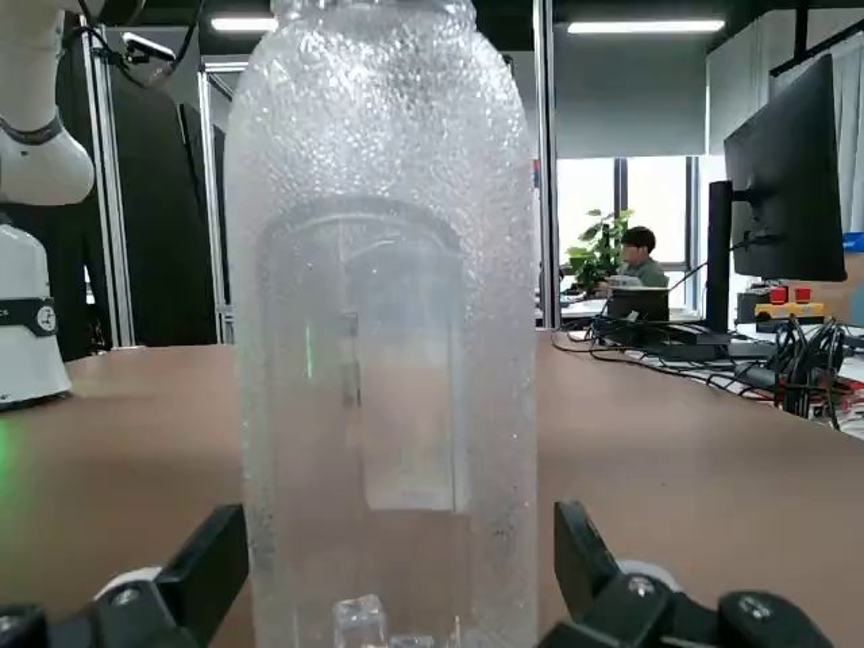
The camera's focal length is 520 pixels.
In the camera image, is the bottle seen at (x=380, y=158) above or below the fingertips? above
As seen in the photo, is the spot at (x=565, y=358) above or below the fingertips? above
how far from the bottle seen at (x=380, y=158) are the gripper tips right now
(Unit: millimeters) 100
